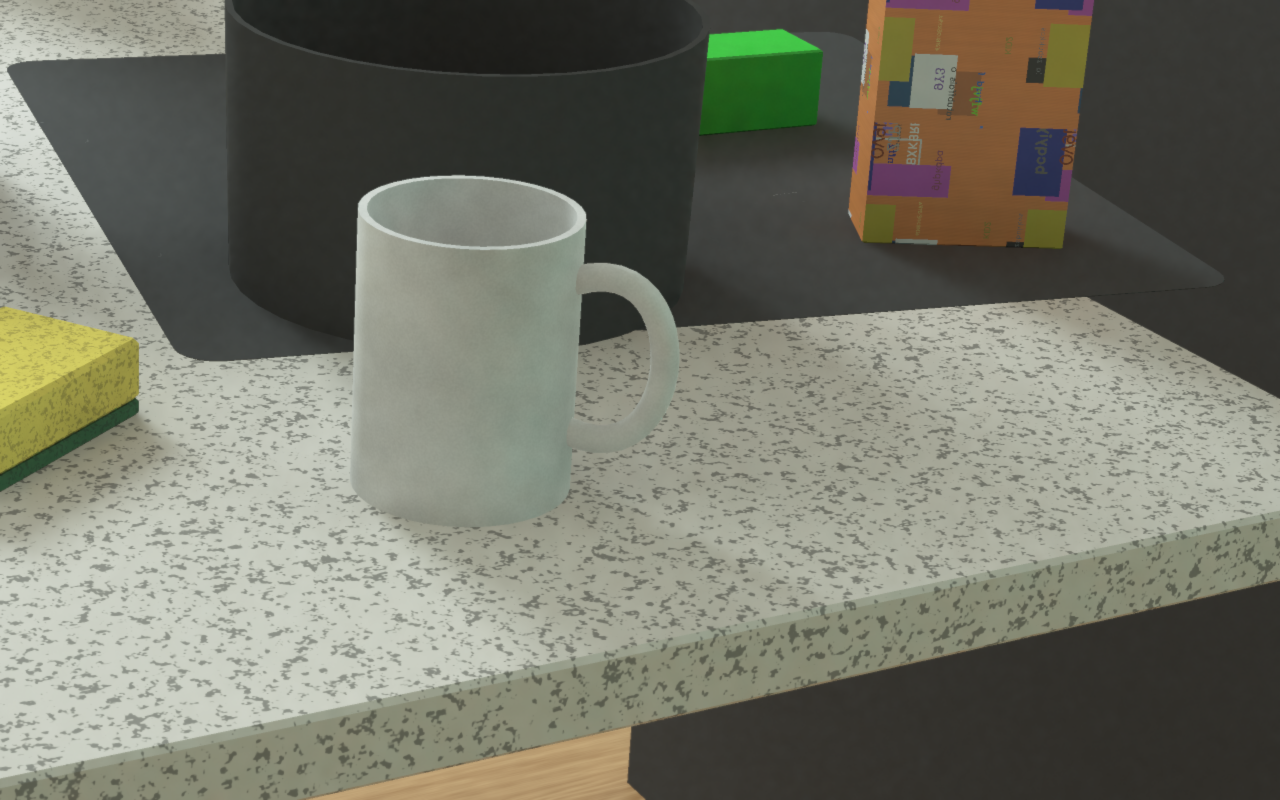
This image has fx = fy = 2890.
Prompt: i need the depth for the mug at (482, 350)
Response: about 38.4 in

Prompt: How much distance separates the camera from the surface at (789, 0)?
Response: about 79.7 in

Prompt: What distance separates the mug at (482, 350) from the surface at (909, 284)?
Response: about 13.1 in

